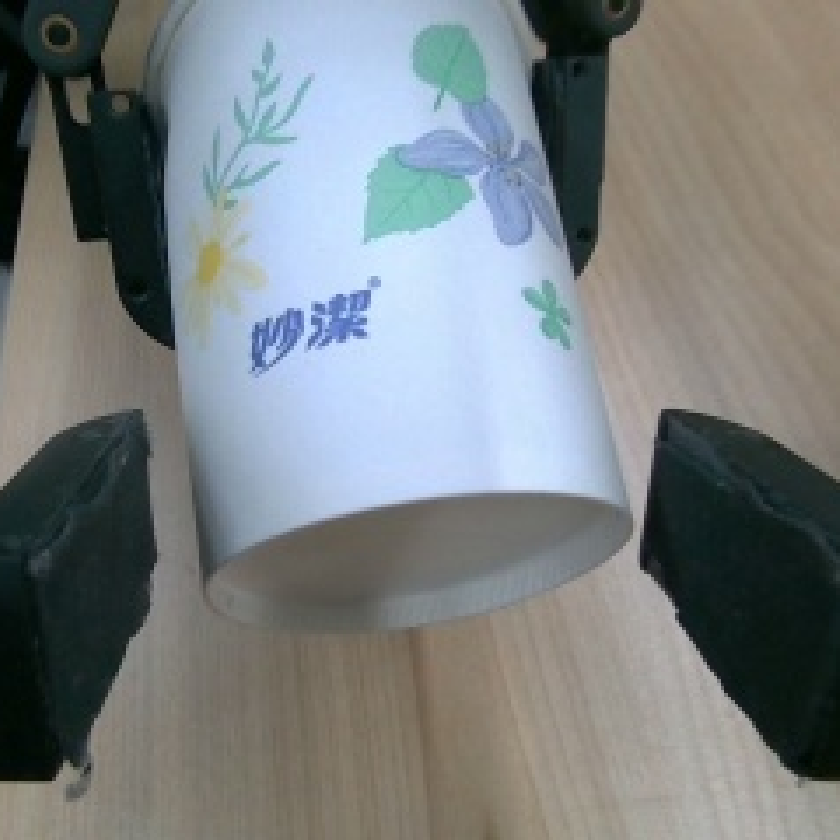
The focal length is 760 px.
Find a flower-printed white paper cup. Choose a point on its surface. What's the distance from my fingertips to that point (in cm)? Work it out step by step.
Where the fingertips would meet: at (398, 464), depth ≈ 11.2 cm
Flower-printed white paper cup: at (404, 460), depth ≈ 8.1 cm
Forward = object depth − fingertip depth = 8.1 − 11.2 = -3.1 cm
Right of the fingertips ≈ -0.2 cm
Down from the fingertips ≈ -0.2 cm
Distance = √(forward² + right² + down²) = √((-3.1)² + (-0.2)² + (-0.2)²) = 3.1 cm
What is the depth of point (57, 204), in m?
0.274
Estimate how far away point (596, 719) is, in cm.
16.7
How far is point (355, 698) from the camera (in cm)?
17.7
